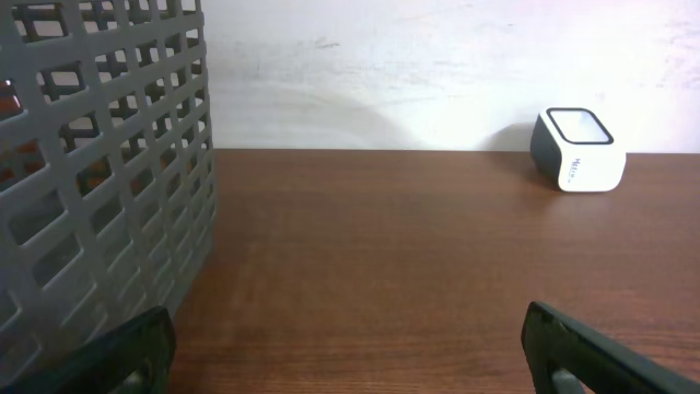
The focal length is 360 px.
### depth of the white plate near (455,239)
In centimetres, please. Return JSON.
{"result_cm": null}

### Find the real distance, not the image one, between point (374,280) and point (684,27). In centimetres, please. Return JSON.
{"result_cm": 61.1}

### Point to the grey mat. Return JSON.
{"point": null}

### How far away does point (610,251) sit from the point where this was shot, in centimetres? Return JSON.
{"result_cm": 38.8}

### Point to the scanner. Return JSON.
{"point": [578, 150]}

